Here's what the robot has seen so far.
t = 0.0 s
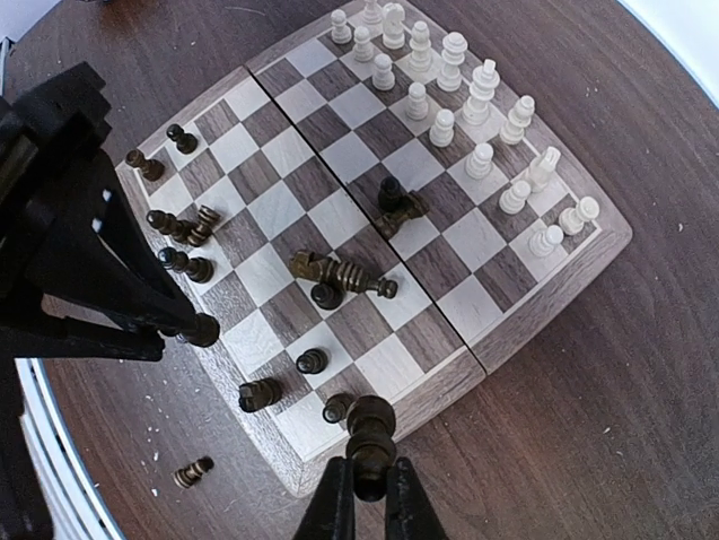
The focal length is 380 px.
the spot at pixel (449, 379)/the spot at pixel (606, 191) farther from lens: The spot at pixel (606, 191).
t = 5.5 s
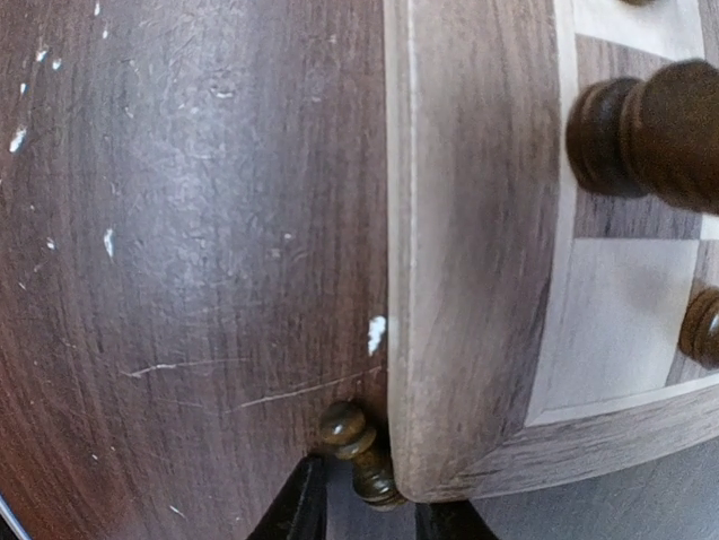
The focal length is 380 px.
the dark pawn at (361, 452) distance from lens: 3.3 inches.
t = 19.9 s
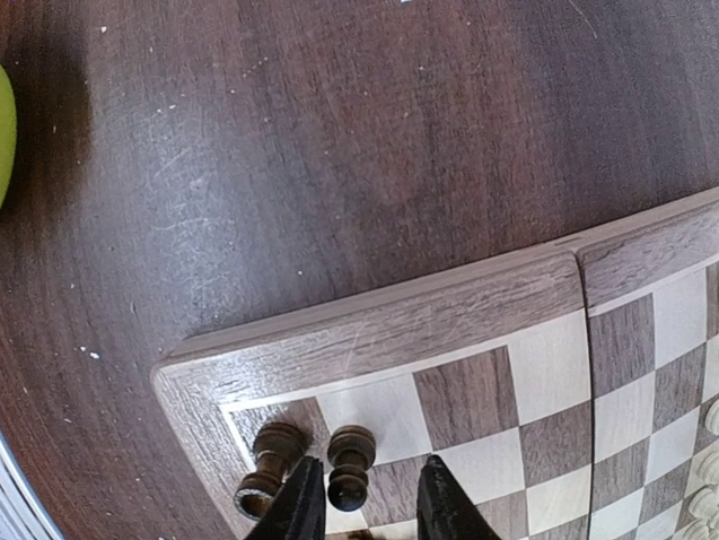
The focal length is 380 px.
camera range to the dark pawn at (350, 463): 4.0 inches.
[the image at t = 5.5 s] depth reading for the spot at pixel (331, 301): 3.1 inches.
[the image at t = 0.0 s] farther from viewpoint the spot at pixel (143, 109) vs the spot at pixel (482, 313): The spot at pixel (143, 109).
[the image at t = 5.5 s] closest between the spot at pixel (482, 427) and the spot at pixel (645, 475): The spot at pixel (482, 427).
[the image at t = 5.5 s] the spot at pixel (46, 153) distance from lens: 2.7 inches.
